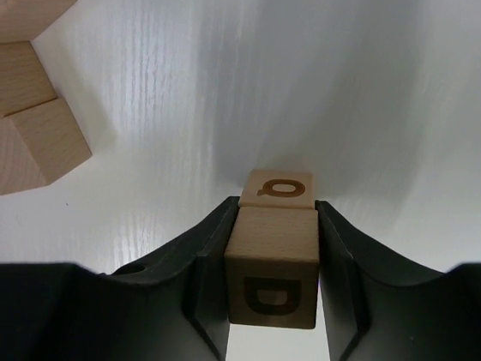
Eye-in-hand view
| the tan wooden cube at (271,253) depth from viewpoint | 10.5 centimetres |
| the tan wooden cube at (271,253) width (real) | 2.9 centimetres |
